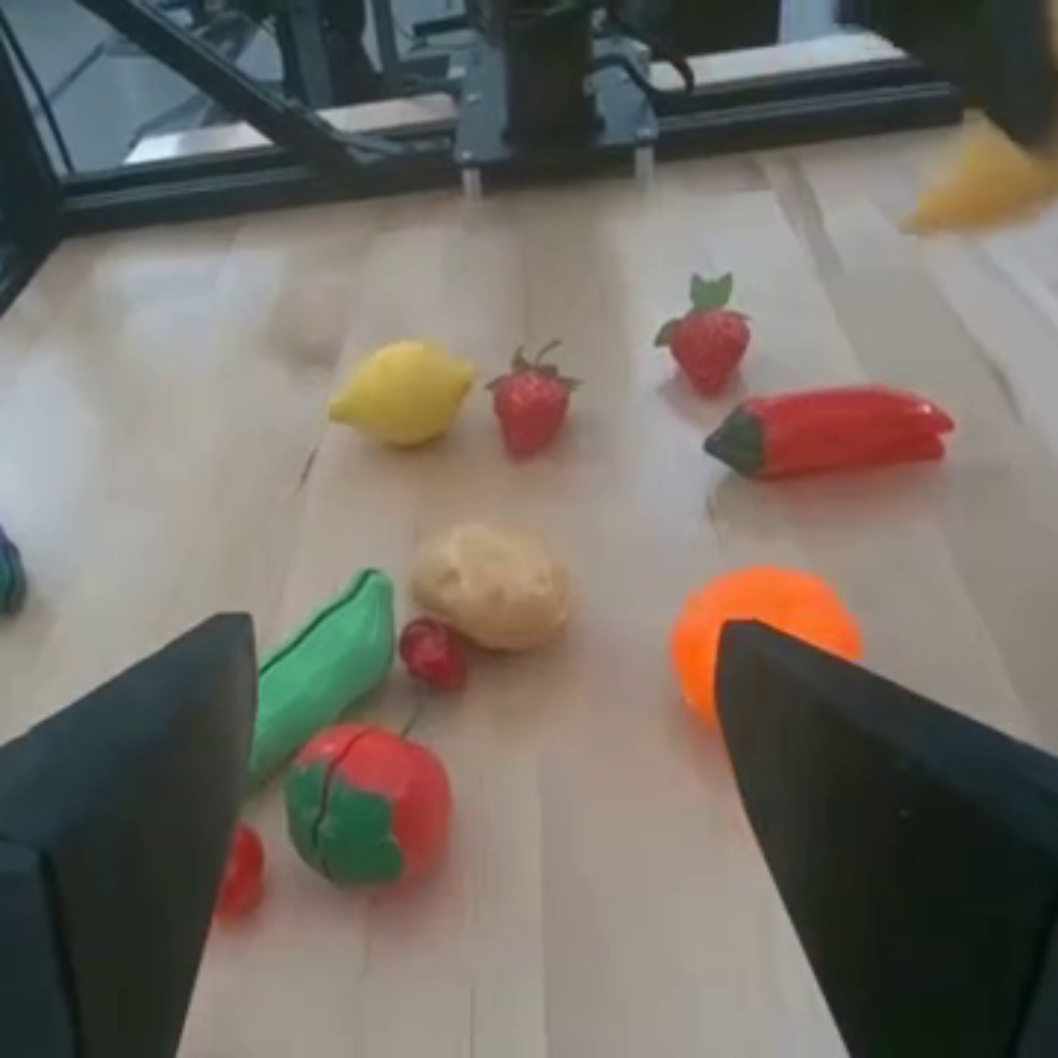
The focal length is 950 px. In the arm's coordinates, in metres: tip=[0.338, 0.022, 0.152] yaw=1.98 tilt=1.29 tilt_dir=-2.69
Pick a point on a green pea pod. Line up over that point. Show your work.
Green pea pod: pixel (327, 674)
Spot straight below the gripper: below the picture
Error right in the picture ≈ -0.055 m
Error up in the picture ≈ 0.134 m
Picture right, in the arm's axes = (cos(yaw), sin(yaw)) = (cos(1.98), sin(1.98)) = (-0.398, 0.917)
Picture up, in the arm's axes = (-sin(yaw), cos(yaw)) = (-0.917, -0.398)
Move = error right × picture right + error up × picture up = -0.055 × (-0.398, 0.917) + 0.134 × (-0.917, -0.398) = (-0.101, -0.104) m
New position = tip + move = (0.338, 0.022) + (-0.101, -0.104) = (0.237, -0.082) m
Distance to move = √((-0.101)² + (-0.104)²) = 0.145 m
Lined up already (within 0.02 m)? 0.145 ≥ 0.02, so no
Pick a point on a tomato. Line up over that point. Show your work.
Tomato: pixel (365, 800)
Spot straight below the gripper: below the picture
Error right in the picture ≈ -0.040 m
Error up in the picture ≈ 0.077 m
Picture right, in the arm's axes = (cos(yaw), sin(yaw)) = (cos(1.98), sin(1.98)) = (-0.398, 0.917)
Picture up, in the arm's axes = (-sin(yaw), cos(yaw)) = (-0.917, -0.398)
Move = error right × picture right + error up × picture up = -0.040 × (-0.398, 0.917) + 0.077 × (-0.917, -0.398) = (-0.055, -0.067) m
New position = tip + move = (0.338, 0.022) + (-0.055, -0.067) = (0.283, -0.045) m
Distance to move = √((-0.055)² + (-0.067)²) = 0.087 m
Lined up already (within 0.02 m)? 0.087 ≥ 0.02, so no
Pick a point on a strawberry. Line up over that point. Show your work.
Strawberry: pixel (709, 330)
Spot straight below the gripper: below the picture
Error right in the picture ≈ 0.105 m
Error up in the picture ≈ 0.297 m
Picture right, in the arm's axes = (cos(yaw), sin(yaw)) = (cos(1.98), sin(1.98)) = (-0.398, 0.917)
Picture up, in the arm's axes = (-sin(yaw), cos(yaw)) = (-0.917, -0.398)
Move = error right × picture right + error up × picture up = 0.105 × (-0.398, 0.917) + 0.297 × (-0.917, -0.398) = (-0.314, -0.022) m
New position = tip + move = (0.338, 0.022) + (-0.314, -0.022) = (0.024, 0.000) m
Distance to move = √((-0.314)² + (-0.022)²) = 0.315 m
Lined up already (within 0.02 m)? 0.315 ≥ 0.02, so no
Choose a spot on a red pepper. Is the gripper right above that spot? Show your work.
Red pepper: pixel (833, 430)
Spot straight below the gripper: below the picture
Error right in the picture ≈ 0.131 m
Error up in the picture ≈ 0.222 m
Picture right, in the arm's axes = (cos(yaw), sin(yaw)) = (cos(1.98), sin(1.98)) = (-0.398, 0.917)
Picture up, in the arm's axes = (-sin(yaw), cos(yaw)) = (-0.917, -0.398)
Move = error right × picture right + error up × picture up = 0.131 × (-0.398, 0.917) + 0.222 × (-0.917, -0.398) = (-0.256, 0.032) m
New position = tip + move = (0.338, 0.022) + (-0.256, 0.032) = (0.082, 0.054) m
Distance to move = √((-0.256)² + 0.032²) = 0.258 m
Lined up (within 0.02 m)? 0.258 ≥ 0.02, so no
